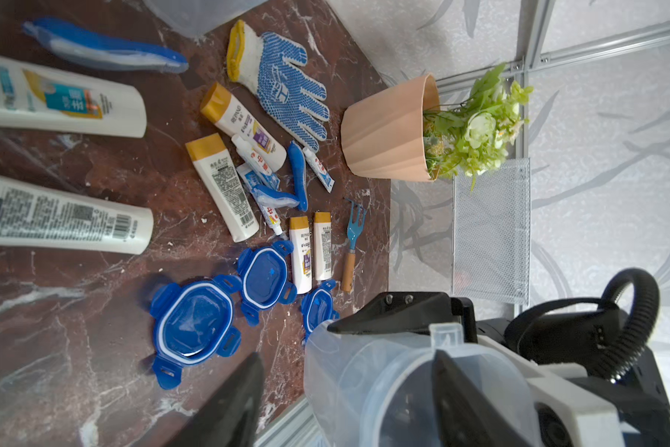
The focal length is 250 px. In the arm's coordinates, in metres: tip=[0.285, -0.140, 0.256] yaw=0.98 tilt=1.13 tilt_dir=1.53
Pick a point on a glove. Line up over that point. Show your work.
Glove: at (262, 59)
Where the gripper would land: (97, 291)
Gap right in the image: about 0.162 m
Gap up in the image: about 0.272 m
Image right, in the arm's axes = (cos(yaw), sin(yaw)) = (cos(0.98), sin(0.98)) = (0.557, 0.830)
Image up, in the arm's axes = (-sin(yaw), cos(yaw)) = (-0.830, 0.557)
Move = gap right * image right + gap up * image up = 0.162 * (0.557, 0.830) + 0.272 * (-0.830, 0.557) = (-0.136, 0.286) m
Goal = tip + move = (0.285, -0.140) + (-0.136, 0.286) = (0.149, 0.146) m
Length of the move = sqrt((-0.136)^2 + 0.286^2) = 0.317 m
Lined up to begin with (within 0.02 m)? 0.317 >= 0.02, so no
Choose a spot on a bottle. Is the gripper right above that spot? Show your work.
Bottle: at (207, 151)
Where the gripper would land: (97, 291)
Gap right in the image: about 0.080 m
Gap up in the image: about 0.128 m
Image right, in the arm's axes = (cos(yaw), sin(yaw)) = (cos(0.98), sin(0.98)) = (0.557, 0.830)
Image up, in the arm's axes = (-sin(yaw), cos(yaw)) = (-0.830, 0.557)
Move = gap right * image right + gap up * image up = 0.080 * (0.557, 0.830) + 0.128 * (-0.830, 0.557) = (-0.062, 0.138) m
Goal = tip + move = (0.285, -0.140) + (-0.062, 0.138) = (0.223, -0.002) m
Length of the move = sqrt((-0.062)^2 + 0.138^2) = 0.151 m
Lined up (within 0.02 m)? 0.151 >= 0.02, so no
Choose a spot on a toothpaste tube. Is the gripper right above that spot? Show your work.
Toothpaste tube: at (312, 159)
Where the gripper would land: (97, 291)
Gap right in the image: about 0.270 m
Gap up in the image: about 0.164 m
Image right, in the arm's axes = (cos(yaw), sin(yaw)) = (cos(0.98), sin(0.98)) = (0.557, 0.830)
Image up, in the arm's axes = (-sin(yaw), cos(yaw)) = (-0.830, 0.557)
Move = gap right * image right + gap up * image up = 0.270 * (0.557, 0.830) + 0.164 * (-0.830, 0.557) = (0.014, 0.315) m
Goal = tip + move = (0.285, -0.140) + (0.014, 0.315) = (0.299, 0.175) m
Length of the move = sqrt(0.014^2 + 0.315^2) = 0.315 m
Lined up (within 0.02 m)? 0.315 >= 0.02, so no
